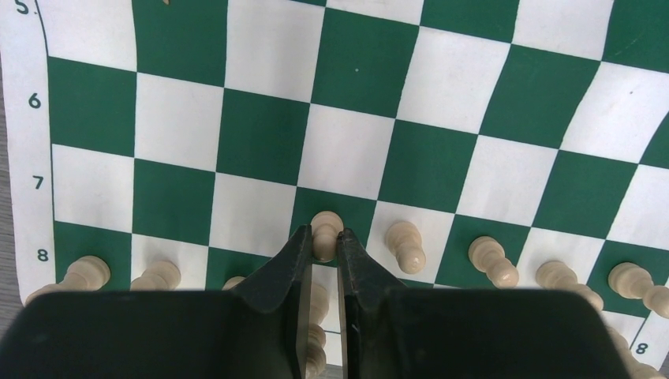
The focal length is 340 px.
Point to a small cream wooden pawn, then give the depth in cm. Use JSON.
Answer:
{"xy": [326, 225], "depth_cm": 14.5}

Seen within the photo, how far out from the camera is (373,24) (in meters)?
0.135

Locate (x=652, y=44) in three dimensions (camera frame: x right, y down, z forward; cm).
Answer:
(12.9, -6.0, 13.6)

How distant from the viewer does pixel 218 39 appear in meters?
0.137

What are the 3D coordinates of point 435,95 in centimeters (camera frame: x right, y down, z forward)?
(4.4, -4.1, 14.3)

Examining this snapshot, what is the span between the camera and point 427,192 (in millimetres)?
155

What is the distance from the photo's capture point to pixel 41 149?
151 millimetres

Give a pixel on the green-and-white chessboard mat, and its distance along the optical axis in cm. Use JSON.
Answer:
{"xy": [474, 79], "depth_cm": 14.0}

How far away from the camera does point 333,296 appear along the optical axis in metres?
0.170

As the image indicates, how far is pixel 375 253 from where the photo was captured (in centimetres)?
16.3

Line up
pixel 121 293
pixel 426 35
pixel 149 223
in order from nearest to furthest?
pixel 121 293, pixel 426 35, pixel 149 223

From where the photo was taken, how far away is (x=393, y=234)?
156 mm

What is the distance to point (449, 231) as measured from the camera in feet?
0.524

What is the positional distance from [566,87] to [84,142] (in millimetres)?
209

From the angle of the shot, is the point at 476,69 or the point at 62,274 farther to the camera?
the point at 62,274

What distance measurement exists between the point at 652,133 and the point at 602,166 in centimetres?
2.3

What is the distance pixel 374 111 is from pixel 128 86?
4.11 inches

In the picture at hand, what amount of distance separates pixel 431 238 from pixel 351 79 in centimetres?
8.1

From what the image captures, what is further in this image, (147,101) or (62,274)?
(62,274)
